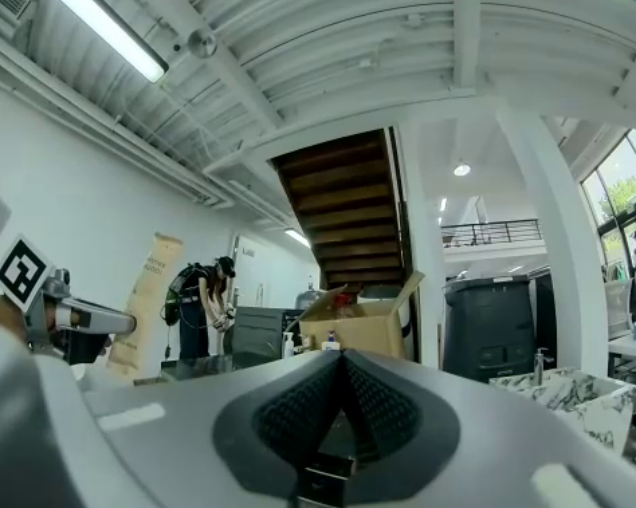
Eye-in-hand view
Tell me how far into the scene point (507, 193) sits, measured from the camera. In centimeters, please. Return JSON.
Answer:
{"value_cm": 453.7}
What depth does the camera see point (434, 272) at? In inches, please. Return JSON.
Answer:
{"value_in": 42.6}
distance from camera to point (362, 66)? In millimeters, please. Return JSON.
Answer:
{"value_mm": 1186}
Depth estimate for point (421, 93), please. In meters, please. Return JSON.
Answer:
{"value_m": 1.155}
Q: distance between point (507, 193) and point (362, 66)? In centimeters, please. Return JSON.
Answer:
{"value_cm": 646.8}
